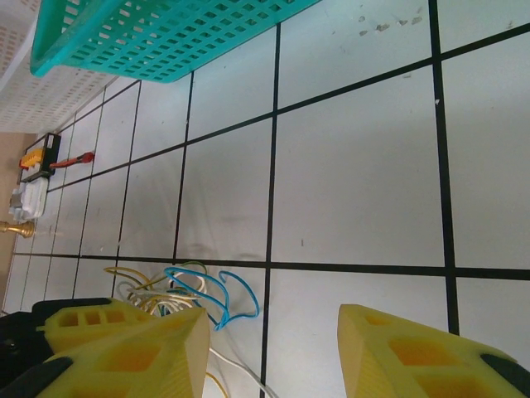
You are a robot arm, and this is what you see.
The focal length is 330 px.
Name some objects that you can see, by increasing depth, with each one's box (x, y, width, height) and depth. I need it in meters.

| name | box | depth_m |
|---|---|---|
| blue cable | [165, 267, 94, 64] | 0.212 |
| teal plastic basket | [31, 0, 287, 82] | 0.231 |
| white plastic basket | [0, 0, 115, 133] | 0.416 |
| yellow plastic object | [20, 148, 25, 19] | 0.514 |
| white plastic container | [9, 177, 40, 45] | 0.514 |
| brass candlestick | [0, 221, 35, 17] | 0.527 |

